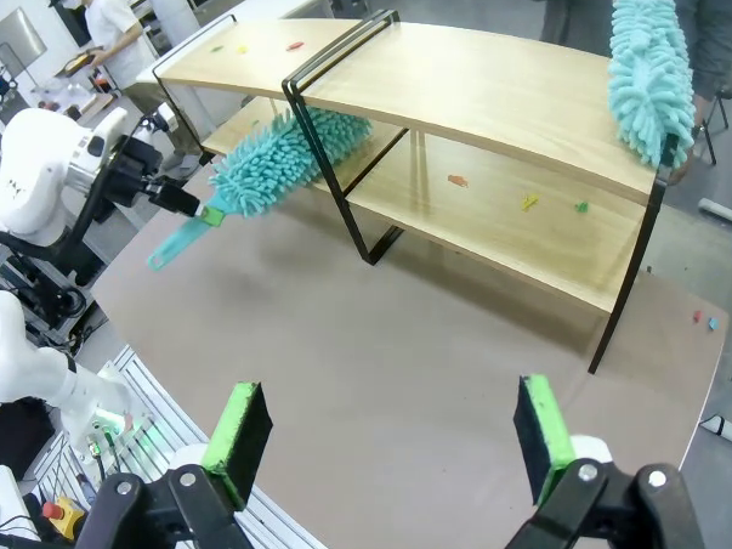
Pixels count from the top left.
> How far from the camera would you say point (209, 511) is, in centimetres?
8.0cm.
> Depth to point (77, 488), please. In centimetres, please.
Roughly 78.0cm.
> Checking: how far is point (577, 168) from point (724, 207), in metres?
I'd say 1.792m.
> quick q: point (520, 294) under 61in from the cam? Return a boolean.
true
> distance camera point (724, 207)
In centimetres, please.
Depth: 143.6cm.
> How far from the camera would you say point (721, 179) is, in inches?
59.5in, roughly.
